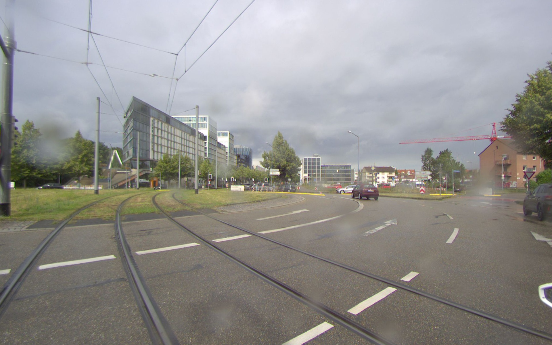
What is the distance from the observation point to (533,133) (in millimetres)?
20995

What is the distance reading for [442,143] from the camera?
31.9 metres

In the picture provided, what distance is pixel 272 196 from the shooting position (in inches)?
848

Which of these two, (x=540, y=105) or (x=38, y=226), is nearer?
(x=38, y=226)

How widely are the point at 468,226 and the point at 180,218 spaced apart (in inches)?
395

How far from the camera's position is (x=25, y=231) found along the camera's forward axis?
773 centimetres

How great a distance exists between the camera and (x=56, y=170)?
190 ft

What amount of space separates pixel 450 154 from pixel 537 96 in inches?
453

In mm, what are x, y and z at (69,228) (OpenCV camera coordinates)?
(-5997, 1482, 8132)

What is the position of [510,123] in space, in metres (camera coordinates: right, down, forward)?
(18.86, -4.01, 23.00)

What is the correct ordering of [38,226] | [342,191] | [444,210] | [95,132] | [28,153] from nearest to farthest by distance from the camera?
[38,226], [95,132], [444,210], [342,191], [28,153]

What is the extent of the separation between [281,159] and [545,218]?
60.6 metres

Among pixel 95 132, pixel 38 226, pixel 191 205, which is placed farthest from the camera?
pixel 95 132

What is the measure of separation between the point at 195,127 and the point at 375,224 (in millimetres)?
23277

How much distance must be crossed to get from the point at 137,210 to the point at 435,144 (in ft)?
104

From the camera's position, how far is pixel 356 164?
1960 inches

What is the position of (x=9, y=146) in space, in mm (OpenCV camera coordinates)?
(-9433, -944, 9932)

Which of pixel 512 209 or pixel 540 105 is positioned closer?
pixel 512 209

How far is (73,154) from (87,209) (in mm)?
59028

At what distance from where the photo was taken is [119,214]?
1108 centimetres

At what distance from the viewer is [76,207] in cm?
1331

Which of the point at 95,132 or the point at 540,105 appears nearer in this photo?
the point at 540,105

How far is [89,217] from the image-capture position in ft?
33.4
